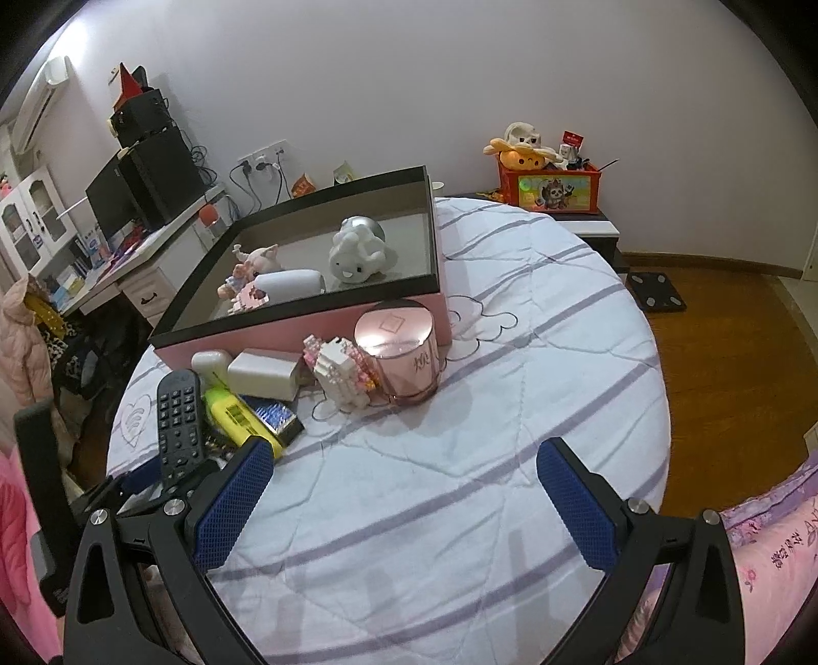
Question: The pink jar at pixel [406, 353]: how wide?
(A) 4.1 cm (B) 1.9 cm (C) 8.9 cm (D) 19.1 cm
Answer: A

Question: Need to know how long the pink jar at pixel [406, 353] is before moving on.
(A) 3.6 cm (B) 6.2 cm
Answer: B

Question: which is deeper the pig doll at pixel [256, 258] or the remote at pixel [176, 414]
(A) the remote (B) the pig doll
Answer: B

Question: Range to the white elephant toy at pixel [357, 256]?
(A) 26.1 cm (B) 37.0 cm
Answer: A

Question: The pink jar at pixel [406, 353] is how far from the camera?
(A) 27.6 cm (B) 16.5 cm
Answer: B

